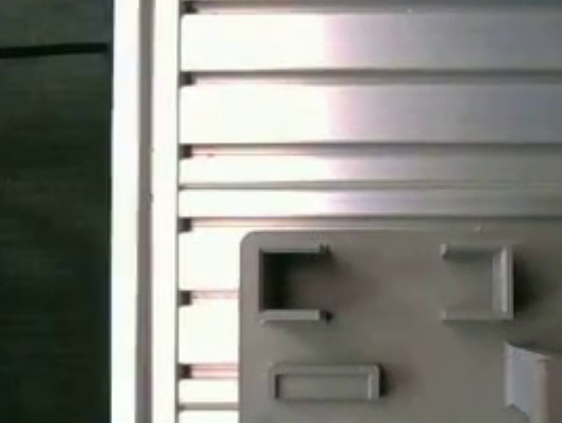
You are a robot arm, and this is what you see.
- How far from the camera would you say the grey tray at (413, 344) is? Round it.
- Approximately 43 centimeters.
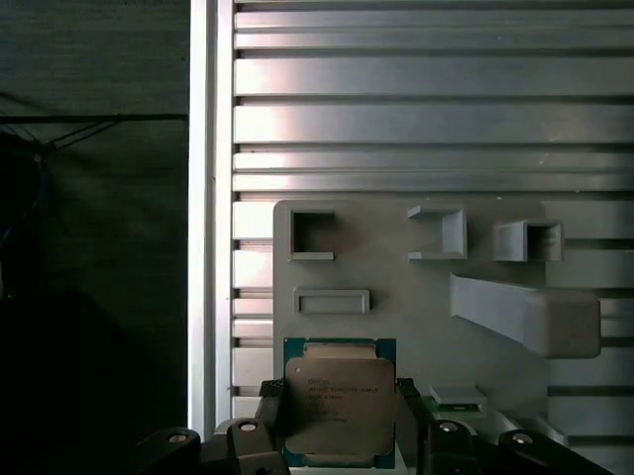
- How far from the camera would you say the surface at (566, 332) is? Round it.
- Approximately 17 centimeters.
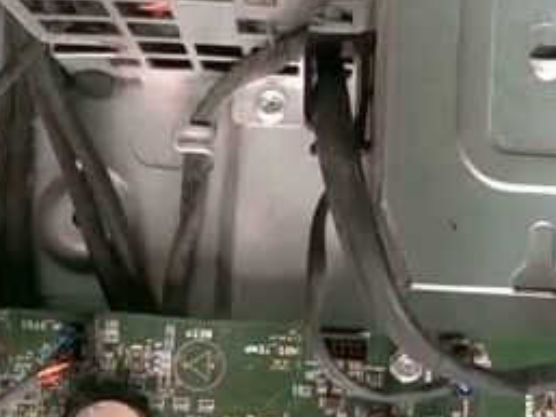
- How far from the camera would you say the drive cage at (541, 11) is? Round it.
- Approximately 13 centimeters.
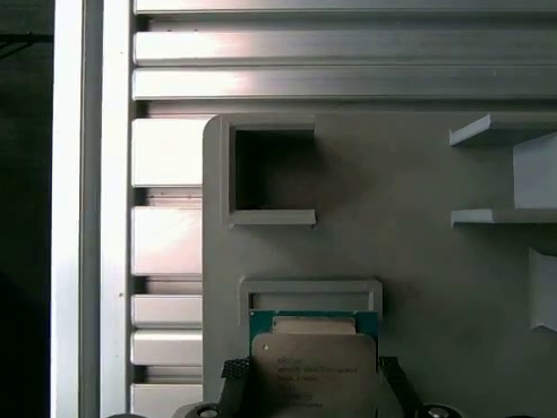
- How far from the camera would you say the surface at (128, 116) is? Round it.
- Approximately 20 centimeters.
